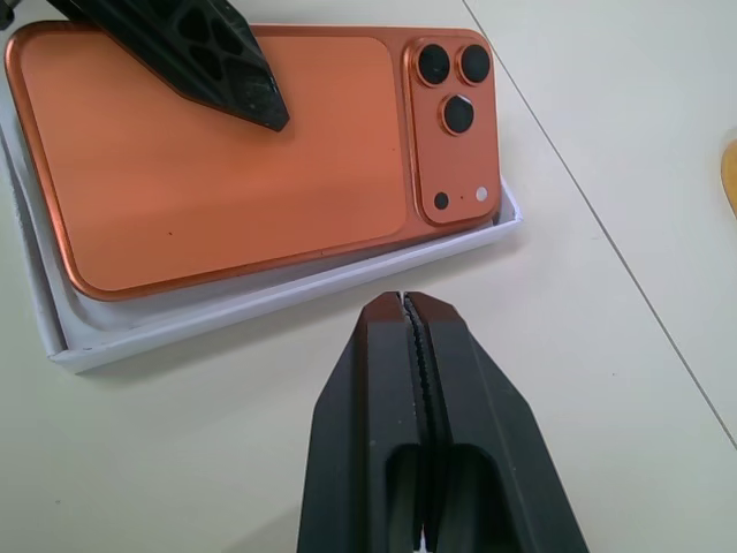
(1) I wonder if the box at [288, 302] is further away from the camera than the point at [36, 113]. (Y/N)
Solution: Y
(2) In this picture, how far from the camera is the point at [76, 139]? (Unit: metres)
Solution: Close to 0.122 m.
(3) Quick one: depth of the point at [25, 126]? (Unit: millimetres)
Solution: The camera is 117 mm from the point at [25, 126].
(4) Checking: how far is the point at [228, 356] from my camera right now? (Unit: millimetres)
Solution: 155 mm, roughly.
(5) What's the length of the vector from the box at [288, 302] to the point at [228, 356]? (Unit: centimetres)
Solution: ~2.8 cm
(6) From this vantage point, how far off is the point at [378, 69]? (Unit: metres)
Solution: Roughly 0.162 m from the viewpoint.
